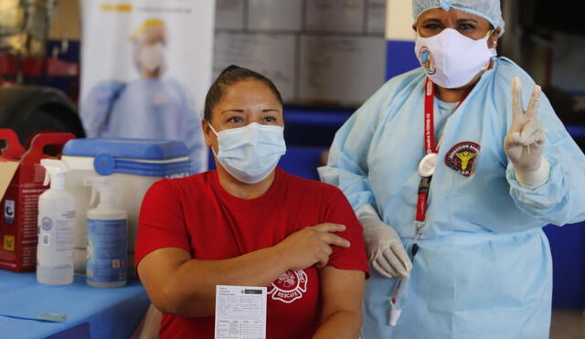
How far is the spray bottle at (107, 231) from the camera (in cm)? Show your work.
Edge pixels: (107, 176), (107, 287)
Real size ≈ 27.8 cm
Size in pixels = 287 - 176 = 111 px
Focal length ≈ 710 px
Depth = focal length * real size / size in pixels = 710 * 27.8 / 111 = 177.8 cm
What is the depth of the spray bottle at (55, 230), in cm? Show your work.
Edge pixels: (58, 159), (54, 285)
Real size ≈ 31.6 cm
Size in pixels = sqrt((58 - 54)^2 + (285 - 159)^2) = 126 px
Depth = focal length * real size / size in pixels = 710 * 31.6 / 126 = 178.1 cm
